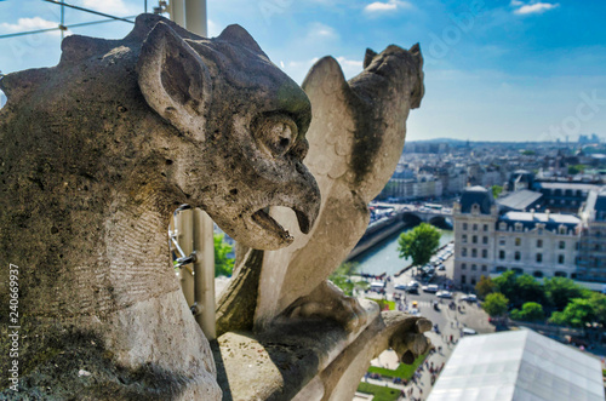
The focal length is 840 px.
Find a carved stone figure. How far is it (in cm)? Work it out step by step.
Position in the image: (344, 188)
Endpoints: (262, 328), (398, 47)
Size in the image = sqrt((398 - 262)**2 + (328 - 47)**2) = 312 px
True size ~ 150.0 cm
Distance = focal length * true size / size in the image = 840 * 150.0 / 312 = 403.8 cm
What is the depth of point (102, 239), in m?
2.65
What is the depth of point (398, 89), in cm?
419.9
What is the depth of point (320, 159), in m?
3.88
